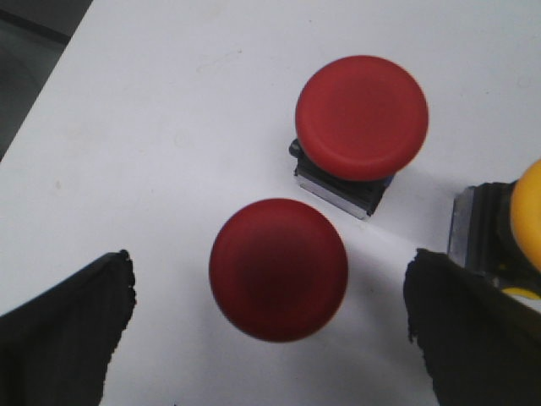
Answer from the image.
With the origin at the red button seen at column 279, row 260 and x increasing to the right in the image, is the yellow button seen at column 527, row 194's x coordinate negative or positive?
Positive.
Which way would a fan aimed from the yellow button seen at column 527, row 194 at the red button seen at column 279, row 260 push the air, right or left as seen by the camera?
Left.
